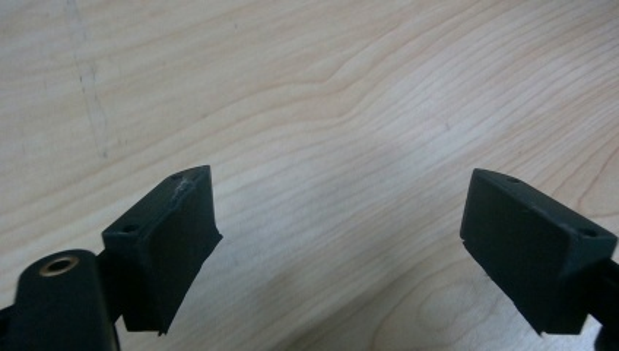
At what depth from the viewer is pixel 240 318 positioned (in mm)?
121

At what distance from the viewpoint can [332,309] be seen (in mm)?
119

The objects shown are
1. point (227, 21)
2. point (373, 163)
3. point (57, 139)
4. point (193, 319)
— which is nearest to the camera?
point (193, 319)

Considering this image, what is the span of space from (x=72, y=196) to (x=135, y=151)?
3.6cm

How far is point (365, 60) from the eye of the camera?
174mm

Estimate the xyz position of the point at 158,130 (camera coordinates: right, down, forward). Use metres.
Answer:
(-0.079, -0.024, 0.166)

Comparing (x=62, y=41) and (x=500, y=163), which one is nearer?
(x=500, y=163)

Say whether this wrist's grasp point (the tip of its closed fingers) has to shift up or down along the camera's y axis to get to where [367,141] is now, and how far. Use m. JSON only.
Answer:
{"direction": "up", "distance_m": 0.024}

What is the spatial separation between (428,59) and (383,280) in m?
0.119

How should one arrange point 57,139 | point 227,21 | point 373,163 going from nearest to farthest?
point 373,163 < point 57,139 < point 227,21

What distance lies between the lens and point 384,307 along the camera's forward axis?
4.63 inches

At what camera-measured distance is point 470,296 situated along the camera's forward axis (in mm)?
116

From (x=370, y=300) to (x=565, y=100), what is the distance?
0.438 ft

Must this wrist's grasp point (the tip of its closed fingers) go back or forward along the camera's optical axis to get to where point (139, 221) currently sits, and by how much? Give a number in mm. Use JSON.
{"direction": "back", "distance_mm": 44}

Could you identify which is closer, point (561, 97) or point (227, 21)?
point (561, 97)

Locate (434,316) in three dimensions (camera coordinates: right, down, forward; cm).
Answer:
(4.5, 5.1, 11.5)

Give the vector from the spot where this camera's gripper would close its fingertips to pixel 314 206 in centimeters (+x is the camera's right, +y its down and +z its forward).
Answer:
(-0.7, 0.6, 2.5)

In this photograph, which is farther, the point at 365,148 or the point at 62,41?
the point at 62,41

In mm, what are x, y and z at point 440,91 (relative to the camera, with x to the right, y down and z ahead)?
(66, -43, 160)

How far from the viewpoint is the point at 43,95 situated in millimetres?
187

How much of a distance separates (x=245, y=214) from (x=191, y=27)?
0.448 ft

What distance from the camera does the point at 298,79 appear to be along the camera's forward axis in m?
0.173

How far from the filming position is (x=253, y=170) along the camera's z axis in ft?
0.490

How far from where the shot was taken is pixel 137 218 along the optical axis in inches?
2.79

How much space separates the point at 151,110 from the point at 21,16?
15.2 cm

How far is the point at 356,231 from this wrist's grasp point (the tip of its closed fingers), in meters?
0.026

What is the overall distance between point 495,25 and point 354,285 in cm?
16.3
